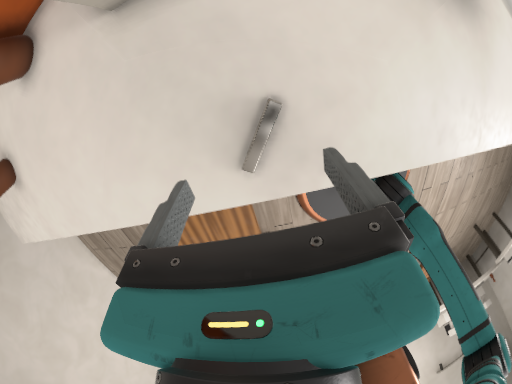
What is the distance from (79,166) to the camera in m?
0.224

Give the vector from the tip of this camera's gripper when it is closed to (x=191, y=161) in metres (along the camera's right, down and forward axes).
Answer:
(-0.079, -0.024, 0.078)

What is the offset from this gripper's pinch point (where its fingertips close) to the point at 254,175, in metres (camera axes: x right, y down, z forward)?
(-0.001, -0.007, 0.091)

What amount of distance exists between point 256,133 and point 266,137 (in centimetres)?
1.2

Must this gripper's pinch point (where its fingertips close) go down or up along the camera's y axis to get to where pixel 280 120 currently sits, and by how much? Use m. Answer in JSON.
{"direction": "up", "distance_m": 0.065}

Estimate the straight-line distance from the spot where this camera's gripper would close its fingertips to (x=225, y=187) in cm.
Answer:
10.9

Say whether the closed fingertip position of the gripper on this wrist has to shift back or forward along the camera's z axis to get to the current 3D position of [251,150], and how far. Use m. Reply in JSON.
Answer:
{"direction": "forward", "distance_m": 0.064}

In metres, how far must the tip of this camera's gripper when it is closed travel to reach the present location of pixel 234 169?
0.091

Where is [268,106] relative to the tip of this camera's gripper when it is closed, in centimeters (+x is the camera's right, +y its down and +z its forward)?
(1.4, -7.4, 3.5)

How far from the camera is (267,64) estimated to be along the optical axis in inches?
6.62

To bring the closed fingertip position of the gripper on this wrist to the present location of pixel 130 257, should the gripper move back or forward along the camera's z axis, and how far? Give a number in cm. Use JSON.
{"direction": "back", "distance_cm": 8.1}

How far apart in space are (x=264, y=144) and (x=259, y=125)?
0.89 inches

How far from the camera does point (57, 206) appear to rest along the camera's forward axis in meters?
0.272

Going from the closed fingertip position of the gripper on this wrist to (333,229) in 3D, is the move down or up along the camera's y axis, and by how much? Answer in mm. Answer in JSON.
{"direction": "down", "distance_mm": 26}

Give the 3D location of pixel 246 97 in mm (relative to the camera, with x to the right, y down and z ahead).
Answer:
(-10, -100, 189)

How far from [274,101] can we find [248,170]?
0.283ft

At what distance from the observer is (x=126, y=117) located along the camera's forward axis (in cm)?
19.1

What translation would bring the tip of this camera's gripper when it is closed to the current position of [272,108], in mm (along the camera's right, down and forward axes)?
(18, -73, 36)

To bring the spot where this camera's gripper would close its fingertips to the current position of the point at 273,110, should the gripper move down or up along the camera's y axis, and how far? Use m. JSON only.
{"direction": "up", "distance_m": 0.071}

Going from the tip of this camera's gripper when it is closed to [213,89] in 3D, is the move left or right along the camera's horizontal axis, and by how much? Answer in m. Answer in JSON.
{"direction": "left", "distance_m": 0.044}
